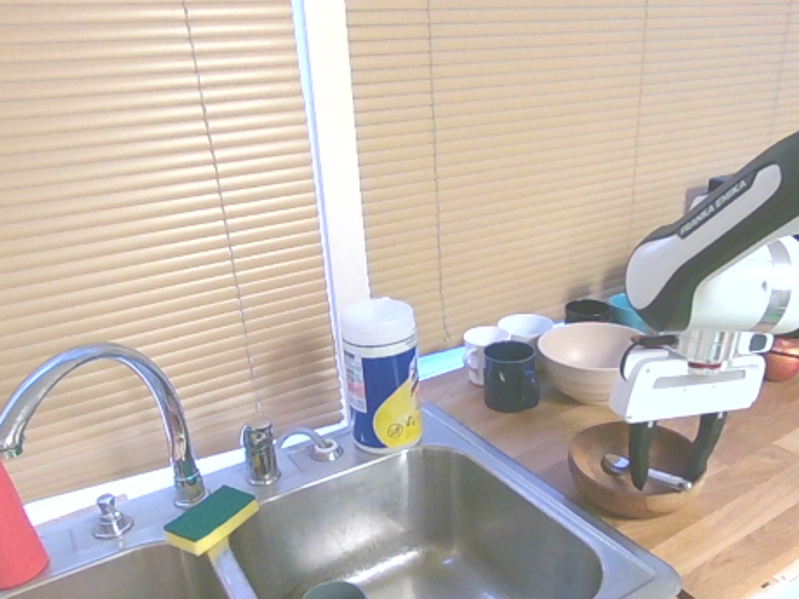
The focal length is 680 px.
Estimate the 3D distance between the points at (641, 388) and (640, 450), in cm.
9.2
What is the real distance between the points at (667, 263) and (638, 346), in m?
0.154
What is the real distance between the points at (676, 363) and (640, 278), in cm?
16.1
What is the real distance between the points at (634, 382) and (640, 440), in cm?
8.8
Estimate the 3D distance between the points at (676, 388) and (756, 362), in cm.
10.6
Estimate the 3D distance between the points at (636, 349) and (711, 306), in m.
0.136
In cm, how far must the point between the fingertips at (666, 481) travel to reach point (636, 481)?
4.8
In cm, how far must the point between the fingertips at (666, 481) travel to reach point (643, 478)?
5.2
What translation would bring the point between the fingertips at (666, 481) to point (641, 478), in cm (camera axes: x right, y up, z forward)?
-4.1, 1.1, -3.3
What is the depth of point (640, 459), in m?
0.799
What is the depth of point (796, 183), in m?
0.478
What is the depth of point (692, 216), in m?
0.583
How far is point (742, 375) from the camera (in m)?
0.801
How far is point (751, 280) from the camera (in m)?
0.615
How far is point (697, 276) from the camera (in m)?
0.583
